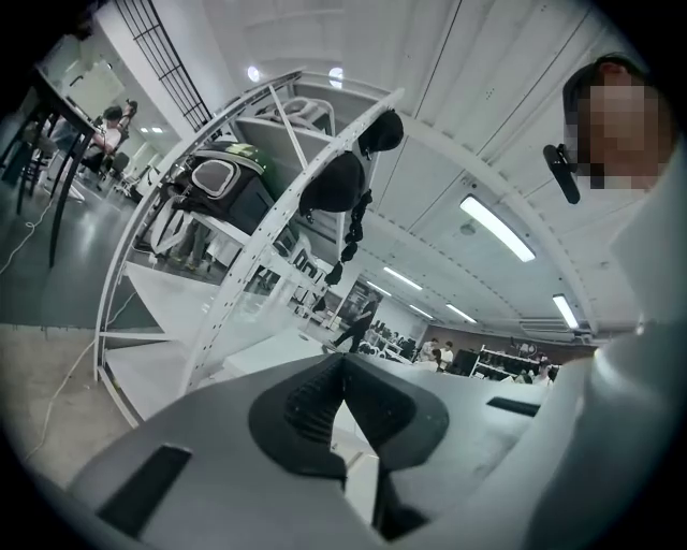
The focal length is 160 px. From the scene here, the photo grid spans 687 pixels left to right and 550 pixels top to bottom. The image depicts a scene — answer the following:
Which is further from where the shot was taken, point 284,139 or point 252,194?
point 284,139

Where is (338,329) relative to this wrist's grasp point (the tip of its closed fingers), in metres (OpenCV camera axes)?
(-0.129, 1.737, 5.044)

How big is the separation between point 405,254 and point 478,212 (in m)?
2.467

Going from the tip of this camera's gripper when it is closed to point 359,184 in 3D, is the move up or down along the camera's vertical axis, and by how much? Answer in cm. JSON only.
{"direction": "up", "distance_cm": 30.8}

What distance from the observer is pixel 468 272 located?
2984 mm

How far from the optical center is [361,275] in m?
5.193

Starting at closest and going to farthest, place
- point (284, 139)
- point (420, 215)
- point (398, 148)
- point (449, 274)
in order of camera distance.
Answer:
1. point (284, 139)
2. point (398, 148)
3. point (420, 215)
4. point (449, 274)

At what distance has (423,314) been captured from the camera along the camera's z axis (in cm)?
497.7

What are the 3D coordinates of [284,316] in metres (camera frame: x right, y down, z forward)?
(-0.601, 0.436, 1.617)

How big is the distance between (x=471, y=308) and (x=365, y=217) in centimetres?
418.5

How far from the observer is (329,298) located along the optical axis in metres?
5.230

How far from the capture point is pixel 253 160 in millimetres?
389

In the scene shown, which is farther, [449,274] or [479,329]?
[479,329]

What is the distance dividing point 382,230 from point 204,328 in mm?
3371

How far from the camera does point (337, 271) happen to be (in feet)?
5.623

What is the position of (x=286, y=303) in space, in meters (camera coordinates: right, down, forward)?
(-0.844, 0.430, 2.334)

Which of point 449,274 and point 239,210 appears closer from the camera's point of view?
point 239,210

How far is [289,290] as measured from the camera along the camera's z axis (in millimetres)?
2295

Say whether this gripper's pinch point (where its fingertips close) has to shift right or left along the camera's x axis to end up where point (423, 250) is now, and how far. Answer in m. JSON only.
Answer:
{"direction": "right", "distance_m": 1.680}

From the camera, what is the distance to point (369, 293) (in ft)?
16.825

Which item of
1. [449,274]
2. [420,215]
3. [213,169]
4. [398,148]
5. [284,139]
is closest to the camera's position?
[213,169]

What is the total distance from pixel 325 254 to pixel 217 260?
3.075 m

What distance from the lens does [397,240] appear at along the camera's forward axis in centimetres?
345.4

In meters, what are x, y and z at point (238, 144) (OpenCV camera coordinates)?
(-0.331, -0.418, 0.381)

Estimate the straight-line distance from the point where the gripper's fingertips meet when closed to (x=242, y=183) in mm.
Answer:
507

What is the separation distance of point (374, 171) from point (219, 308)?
1.112 meters

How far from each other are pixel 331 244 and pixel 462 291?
4.077m
